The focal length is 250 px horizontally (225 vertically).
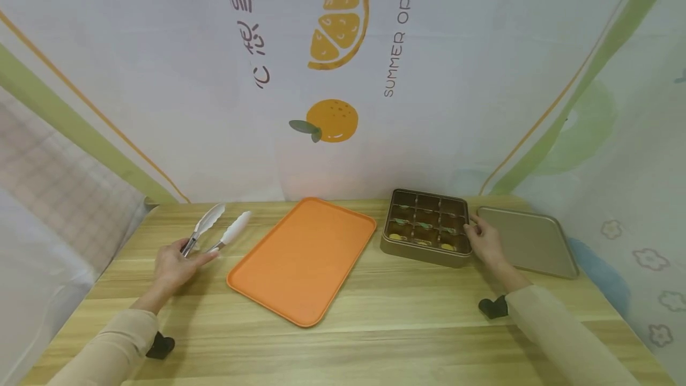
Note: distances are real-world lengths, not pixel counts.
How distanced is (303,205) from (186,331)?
0.36 metres

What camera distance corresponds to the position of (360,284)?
1.655 feet

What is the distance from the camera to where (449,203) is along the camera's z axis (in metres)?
0.65

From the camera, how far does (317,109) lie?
442mm

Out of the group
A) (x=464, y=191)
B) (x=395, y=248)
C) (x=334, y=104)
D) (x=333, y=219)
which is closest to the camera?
(x=334, y=104)

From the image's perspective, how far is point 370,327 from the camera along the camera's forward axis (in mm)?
441

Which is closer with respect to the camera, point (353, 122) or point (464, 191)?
point (353, 122)

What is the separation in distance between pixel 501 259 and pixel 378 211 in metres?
0.30

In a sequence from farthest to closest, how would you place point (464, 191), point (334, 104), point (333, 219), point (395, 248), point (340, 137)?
1. point (464, 191)
2. point (333, 219)
3. point (395, 248)
4. point (340, 137)
5. point (334, 104)

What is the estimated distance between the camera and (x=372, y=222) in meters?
0.62

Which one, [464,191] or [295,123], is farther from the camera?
[464,191]

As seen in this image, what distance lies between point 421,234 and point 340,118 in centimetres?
34.1

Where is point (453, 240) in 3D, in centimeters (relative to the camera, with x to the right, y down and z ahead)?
(23.7, 11.9, 56.9)

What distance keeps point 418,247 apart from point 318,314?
0.787ft

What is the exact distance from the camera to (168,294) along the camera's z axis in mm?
398

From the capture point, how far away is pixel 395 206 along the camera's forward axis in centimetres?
60.6

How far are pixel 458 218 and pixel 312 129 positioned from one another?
41.2cm

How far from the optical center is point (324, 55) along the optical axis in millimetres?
372

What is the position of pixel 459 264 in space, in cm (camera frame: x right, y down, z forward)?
(23.9, 17.0, 54.0)

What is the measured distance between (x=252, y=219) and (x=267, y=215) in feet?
0.12

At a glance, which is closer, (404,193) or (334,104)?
(334,104)

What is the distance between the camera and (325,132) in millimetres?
484

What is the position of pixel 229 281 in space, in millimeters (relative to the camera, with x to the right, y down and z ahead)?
(-232, 193, 496)
